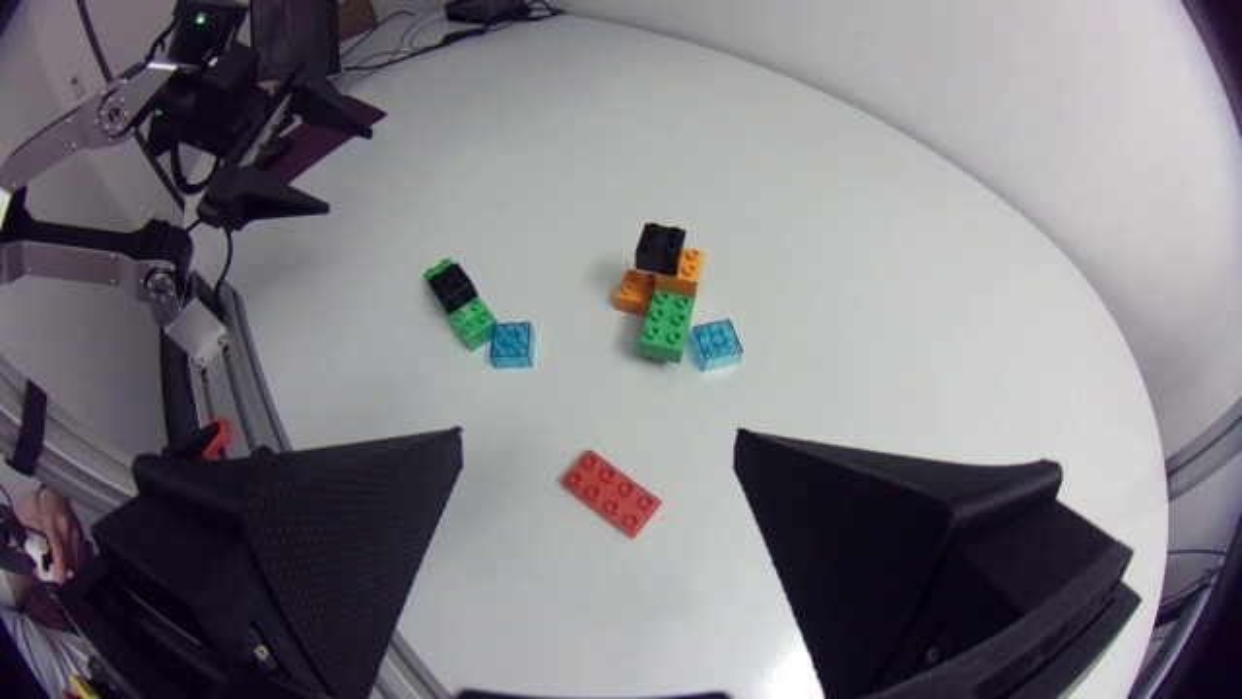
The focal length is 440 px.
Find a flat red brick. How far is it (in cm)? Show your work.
Position in the image: (612, 492)
Opposite edges: (596, 512), (624, 474)
Apparent span = sqrt((624 - 596)^2 + (512 - 474)^2) = 47 px
Actual span ≈ 3.2 cm
Depth = focal length * actual span / apparent span = 440 * 3.2 / 47 = 30.0 cm
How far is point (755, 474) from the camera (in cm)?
9.5
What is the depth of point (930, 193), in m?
0.455
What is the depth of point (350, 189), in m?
0.521
